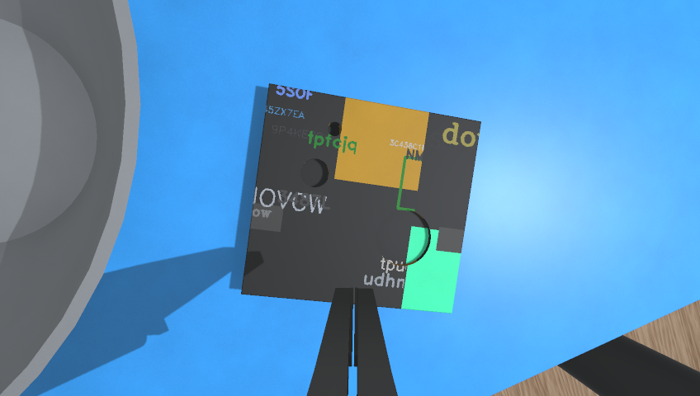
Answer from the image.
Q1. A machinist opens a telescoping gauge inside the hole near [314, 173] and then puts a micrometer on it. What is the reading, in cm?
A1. Approx. 1.6 cm

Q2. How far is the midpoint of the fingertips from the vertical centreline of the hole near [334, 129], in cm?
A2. Approx. 7.3 cm

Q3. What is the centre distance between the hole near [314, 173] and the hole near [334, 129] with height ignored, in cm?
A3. Approx. 2.7 cm

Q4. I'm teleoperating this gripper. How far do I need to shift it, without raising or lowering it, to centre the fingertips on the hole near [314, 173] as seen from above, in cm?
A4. Approx. 5.0 cm

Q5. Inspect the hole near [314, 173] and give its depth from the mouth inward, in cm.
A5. Approx. 0.5 cm

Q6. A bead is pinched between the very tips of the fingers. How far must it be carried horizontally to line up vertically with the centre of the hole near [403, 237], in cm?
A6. Approx. 4.1 cm

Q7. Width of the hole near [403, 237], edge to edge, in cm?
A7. Approx. 3.4 cm

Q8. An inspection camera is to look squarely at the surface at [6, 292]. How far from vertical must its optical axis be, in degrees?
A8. Approx. 58°

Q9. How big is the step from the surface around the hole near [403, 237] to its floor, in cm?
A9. Approx. 0.4 cm

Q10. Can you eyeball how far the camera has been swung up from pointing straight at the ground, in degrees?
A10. Approx. 9°

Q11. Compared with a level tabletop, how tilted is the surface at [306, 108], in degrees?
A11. Approx. 0°

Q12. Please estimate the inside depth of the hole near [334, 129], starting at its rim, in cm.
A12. Approx. 0.8 cm

